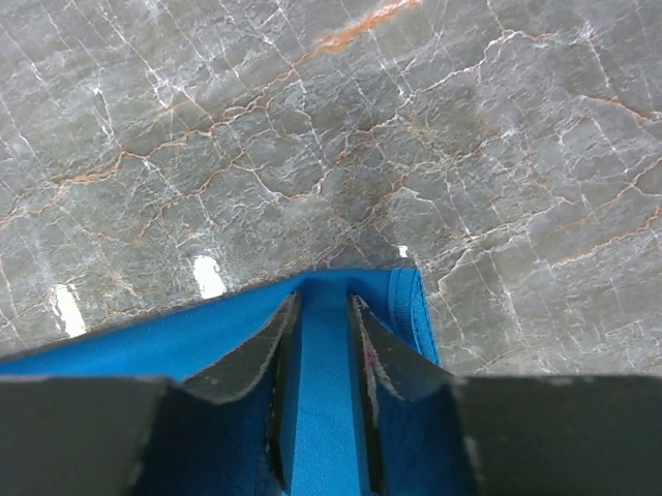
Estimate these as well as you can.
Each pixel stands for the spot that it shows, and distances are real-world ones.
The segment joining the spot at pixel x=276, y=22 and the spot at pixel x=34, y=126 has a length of 10 cm.
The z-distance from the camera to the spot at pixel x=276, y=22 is 14 cm.
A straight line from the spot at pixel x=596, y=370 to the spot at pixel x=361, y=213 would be 11 cm long.
